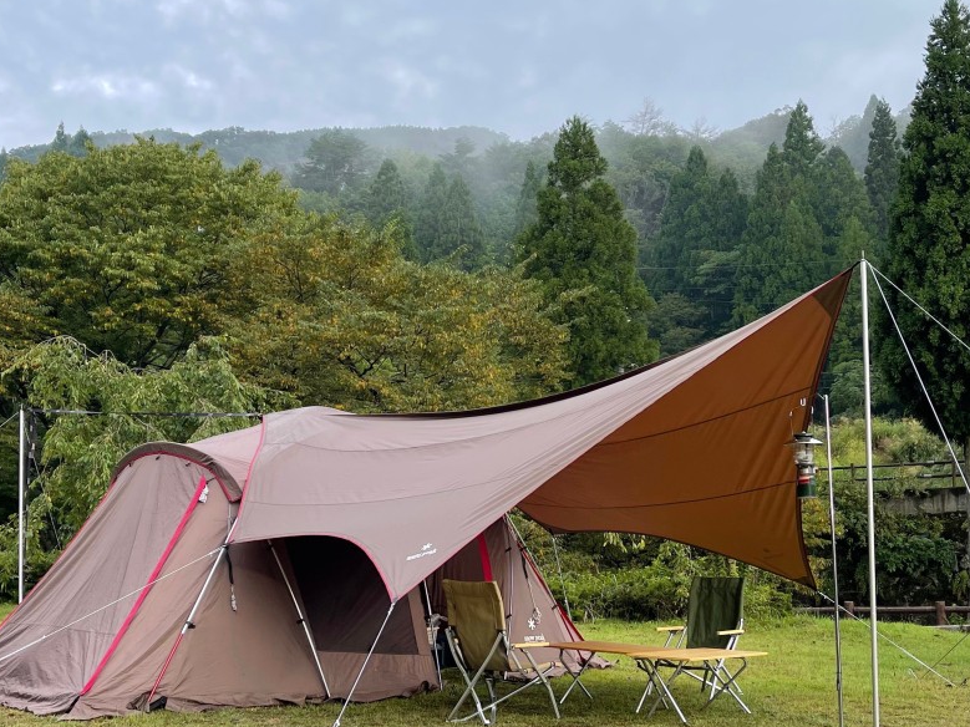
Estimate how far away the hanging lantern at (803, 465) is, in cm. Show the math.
Endpoints: (806, 431), (802, 498)
Real size ≈ 36.9 cm
Apparent size = √((806 − 802)² + (498 − 431)²) = 67 px
Focal length ≈ 1170 px
Distance from the camera = focal length × real size / apparent size = 1170 × 36.9 / 67 = 644.4 cm
